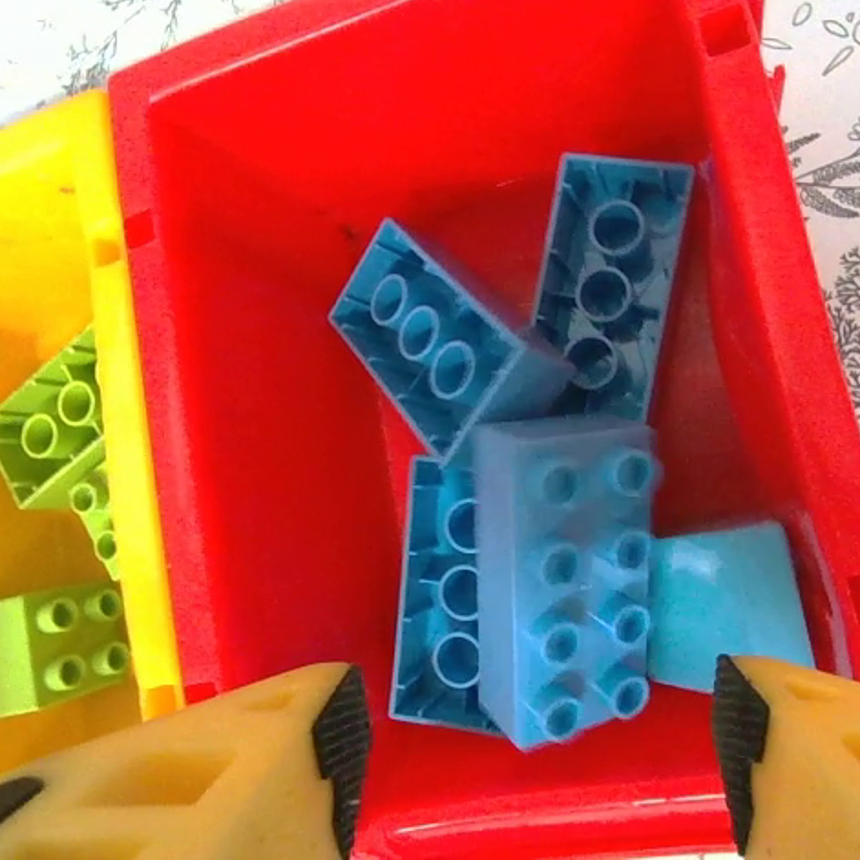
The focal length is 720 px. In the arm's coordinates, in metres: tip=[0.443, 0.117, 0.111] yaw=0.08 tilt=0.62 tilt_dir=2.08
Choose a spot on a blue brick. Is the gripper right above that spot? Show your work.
Blue brick: at (563, 587)
Spot straight below the gripper: (611, 625)
Gap right in the picture ~ -0.008 m
Gap up in the picture ~ 0.008 m
Picture right, in the arm's axes = (cos(yaw), sin(yaw)) = (cos(0.08), sin(0.08)) = (0.997, 0.080)
Picture up, in the arm's axes = (-sin(yaw), cos(yaw)) = (-0.080, 0.997)
Move = gap right * picture right + gap up * picture up = -0.008 * (0.997, 0.080) + 0.008 * (-0.080, 0.997) = (-0.009, 0.007) m
Target = tip + move = (0.443, 0.117) + (-0.009, 0.007) = (0.434, 0.124) m
Length of the move = sqrt((-0.009)**2 + 0.007**2) = 0.011 m
Lined up (within 0.02 m)? 0.011 < 0.02, so yes
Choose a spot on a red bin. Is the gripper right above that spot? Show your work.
Red bin: at (252, 349)
Spot straight below the gripper: (611, 625)
Gap right in the picture ~ -0.073 m
Gap up in the picture ~ 0.058 m
Picture right, in the arm's axes = (cos(yaw), sin(yaw)) = (cos(0.08), sin(0.08)) = (0.997, 0.080)
Picture up, in the arm's axes = (-sin(yaw), cos(yaw)) = (-0.080, 0.997)
Move = gap right * picture right + gap up * picture up = -0.073 * (0.997, 0.080) + 0.058 * (-0.080, 0.997) = (-0.077, 0.052) m
Target = tip + move = (0.443, 0.117) + (-0.077, 0.052) = (0.366, 0.169) m
Length of the move = sqrt((-0.077)**2 + 0.052**2) = 0.093 m
Lined up (within 0.02 m)? 0.093 >= 0.02, so no
